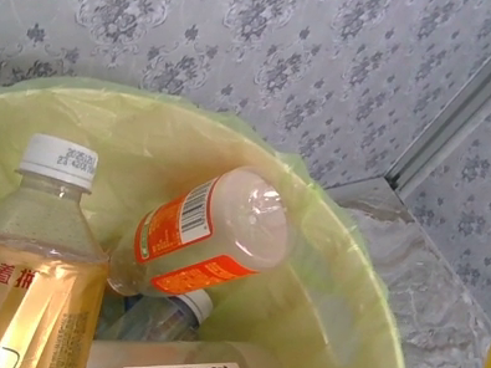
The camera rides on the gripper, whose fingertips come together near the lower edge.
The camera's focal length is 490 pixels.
> is it lined up with the orange-labelled bottle located at (203, 239) within 2.8 cm or not
no
> is it lined up with the amber-filled bottle located at (16, 308) within 4 cm or not
no
> How far forward, along the gripper's axis, is the amber-filled bottle located at (16, 308) from the tips of the jaws?
roughly 6.7 cm
> How far is the orange-labelled bottle located at (203, 239) beyond where the jaws currently end, along the gripper axis?
roughly 15.0 cm
